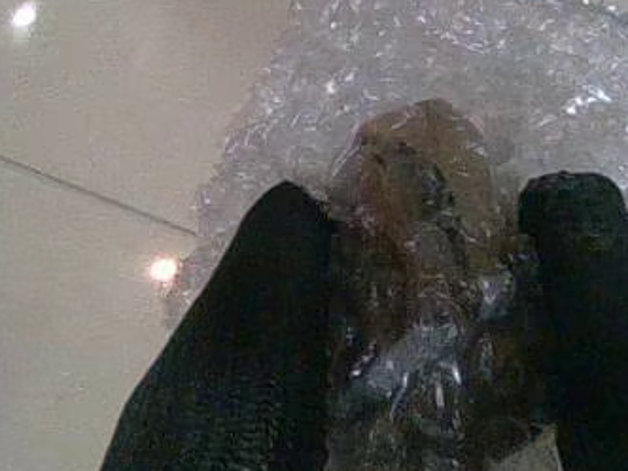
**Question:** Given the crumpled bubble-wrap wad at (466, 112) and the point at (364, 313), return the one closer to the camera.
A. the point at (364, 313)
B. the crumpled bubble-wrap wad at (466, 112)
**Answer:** A. the point at (364, 313)

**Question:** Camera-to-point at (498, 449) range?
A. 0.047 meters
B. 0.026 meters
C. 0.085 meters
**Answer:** C. 0.085 meters

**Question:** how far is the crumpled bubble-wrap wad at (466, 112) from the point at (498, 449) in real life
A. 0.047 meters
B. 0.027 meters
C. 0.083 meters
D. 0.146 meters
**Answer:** A. 0.047 meters

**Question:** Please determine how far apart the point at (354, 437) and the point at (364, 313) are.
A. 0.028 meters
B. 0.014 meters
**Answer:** B. 0.014 meters

